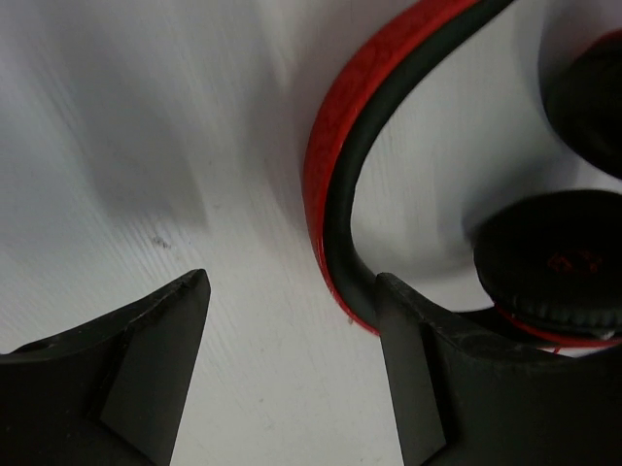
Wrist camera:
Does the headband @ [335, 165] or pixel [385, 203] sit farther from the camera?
Pixel [385, 203].
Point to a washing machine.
Not visible.
